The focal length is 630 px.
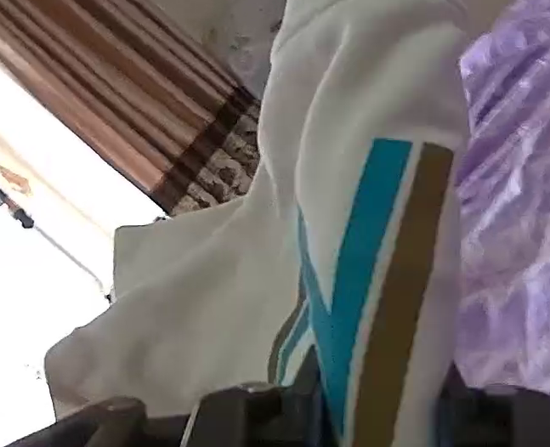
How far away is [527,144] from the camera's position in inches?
27.20

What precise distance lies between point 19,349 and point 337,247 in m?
3.134

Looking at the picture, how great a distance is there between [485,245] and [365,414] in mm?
579

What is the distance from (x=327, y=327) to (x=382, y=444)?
2.3cm

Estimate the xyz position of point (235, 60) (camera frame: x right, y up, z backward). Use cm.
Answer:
(-14.2, 55.1, -211.6)

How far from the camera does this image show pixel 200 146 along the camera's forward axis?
6.136 feet

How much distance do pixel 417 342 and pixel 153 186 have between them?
68.10 inches

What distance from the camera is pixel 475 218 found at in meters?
0.694

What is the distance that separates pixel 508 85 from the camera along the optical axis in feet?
2.789

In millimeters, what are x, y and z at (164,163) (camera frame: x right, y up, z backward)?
(-319, 169, -1797)

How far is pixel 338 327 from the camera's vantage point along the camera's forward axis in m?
0.110

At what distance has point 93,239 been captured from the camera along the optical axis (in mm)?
3291

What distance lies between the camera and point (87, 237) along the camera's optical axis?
129.48 inches

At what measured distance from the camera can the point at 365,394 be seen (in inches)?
4.05

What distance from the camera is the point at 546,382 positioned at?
17.81 inches

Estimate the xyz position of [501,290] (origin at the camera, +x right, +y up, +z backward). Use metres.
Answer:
(0.219, -0.066, -0.588)
